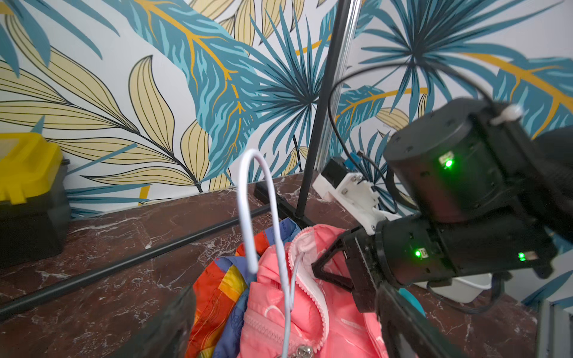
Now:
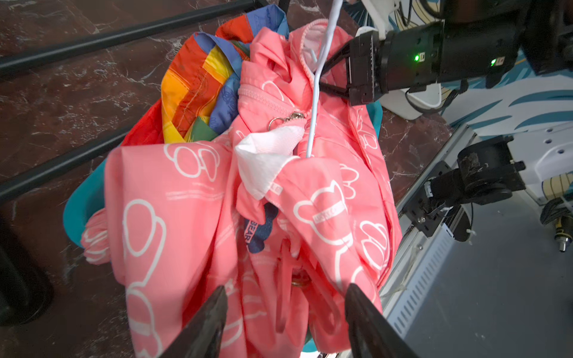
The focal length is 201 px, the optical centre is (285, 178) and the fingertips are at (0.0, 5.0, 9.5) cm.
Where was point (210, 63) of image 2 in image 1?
[227, 280]
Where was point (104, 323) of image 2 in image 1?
out of view
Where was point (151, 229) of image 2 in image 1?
out of view
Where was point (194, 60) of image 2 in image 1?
[211, 283]
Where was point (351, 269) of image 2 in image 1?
out of view
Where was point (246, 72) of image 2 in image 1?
[251, 295]
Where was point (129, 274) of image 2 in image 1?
out of view
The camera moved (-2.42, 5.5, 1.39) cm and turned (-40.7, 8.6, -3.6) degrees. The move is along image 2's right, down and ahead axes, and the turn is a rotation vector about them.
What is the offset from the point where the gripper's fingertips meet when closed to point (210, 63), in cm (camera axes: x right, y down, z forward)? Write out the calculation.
Match in image 1: (227, 280)
Lens distortion: small, but non-square pixels can throw off triangulation
Estimated depth ≈ 23.7 cm
Right of the camera ≈ -8.9 cm
Down from the camera ≈ -12.7 cm
Offset = (right, down, depth) - fingertips = (-8.9, -12.7, 23.7) - (0.0, 5.0, 9.5) = (-8.9, -17.7, 14.2) cm
Between the fingers? no
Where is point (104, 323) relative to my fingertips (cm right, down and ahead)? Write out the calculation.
Match in image 1: out of view, so can't triangulate
Estimated depth ≈ 22.2 cm
Right of the camera ≈ -20.1 cm
Down from the camera ≈ 15.1 cm
Offset = (right, down, depth) - fingertips = (-20.1, 15.1, 22.2) - (0.0, 5.0, 9.5) = (-20.1, 10.1, 12.7) cm
Between the fingers? no
